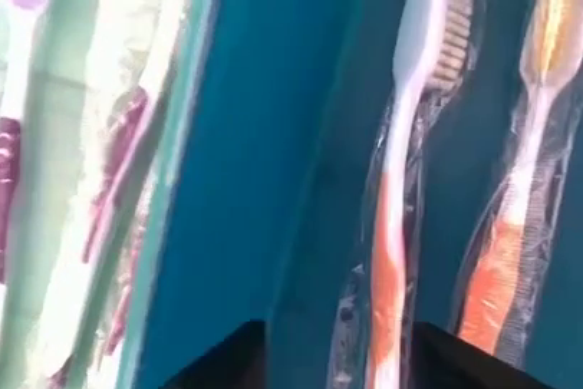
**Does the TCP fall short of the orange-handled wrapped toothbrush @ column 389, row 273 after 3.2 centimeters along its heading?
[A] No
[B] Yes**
[A] No

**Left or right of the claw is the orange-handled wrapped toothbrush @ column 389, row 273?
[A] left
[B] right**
[B] right

